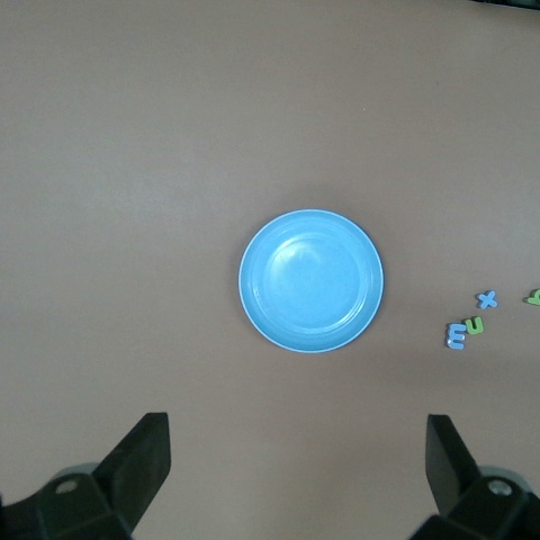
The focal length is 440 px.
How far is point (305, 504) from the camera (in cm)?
65.1
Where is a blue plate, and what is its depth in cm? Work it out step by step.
Pixel: (311, 272)
Edge pixels: (279, 217), (343, 345)
Size in the image = sqrt((343 - 279)^2 + (345 - 217)^2) = 143 px
Real size: about 19.9 cm
Depth = focal length * real size / size in the image = 440 * 19.9 / 143 = 61.2 cm
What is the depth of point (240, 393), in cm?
63.6
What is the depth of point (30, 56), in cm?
59.4
